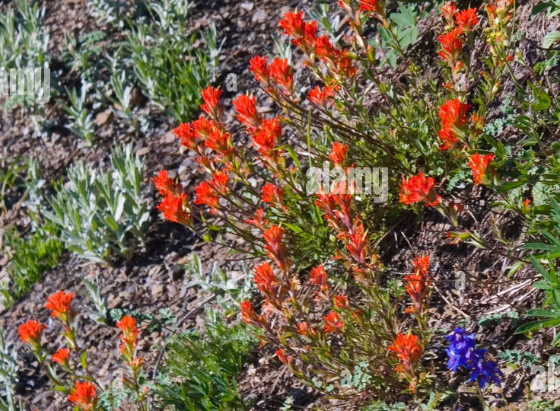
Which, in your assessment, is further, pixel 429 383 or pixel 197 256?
pixel 197 256

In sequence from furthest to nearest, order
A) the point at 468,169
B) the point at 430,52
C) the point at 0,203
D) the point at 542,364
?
the point at 0,203
the point at 430,52
the point at 468,169
the point at 542,364

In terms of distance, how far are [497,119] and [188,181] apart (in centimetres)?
177

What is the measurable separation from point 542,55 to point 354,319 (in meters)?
1.58

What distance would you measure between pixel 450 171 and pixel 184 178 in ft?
5.41

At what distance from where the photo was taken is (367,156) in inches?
146

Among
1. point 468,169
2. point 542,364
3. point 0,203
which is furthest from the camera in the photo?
point 0,203

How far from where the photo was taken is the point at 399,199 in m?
3.55

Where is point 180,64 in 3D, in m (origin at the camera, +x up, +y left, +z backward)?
(0.83, 0.58, -5.06)

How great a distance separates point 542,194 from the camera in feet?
10.6

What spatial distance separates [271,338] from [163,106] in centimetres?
209

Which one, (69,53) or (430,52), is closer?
(430,52)

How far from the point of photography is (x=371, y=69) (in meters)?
4.02

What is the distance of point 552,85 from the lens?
11.9 ft

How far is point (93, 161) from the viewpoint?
5092 millimetres

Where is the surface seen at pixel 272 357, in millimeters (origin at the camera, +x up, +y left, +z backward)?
(-665, 33, -3699)

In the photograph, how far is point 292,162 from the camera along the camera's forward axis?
4.08m

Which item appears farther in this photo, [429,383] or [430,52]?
[430,52]

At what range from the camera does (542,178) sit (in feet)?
10.1

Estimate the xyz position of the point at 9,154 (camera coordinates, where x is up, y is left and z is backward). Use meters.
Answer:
(0.31, 1.67, -5.40)

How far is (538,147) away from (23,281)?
9.34ft

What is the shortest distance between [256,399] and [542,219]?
140cm

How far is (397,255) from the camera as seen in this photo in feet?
12.2
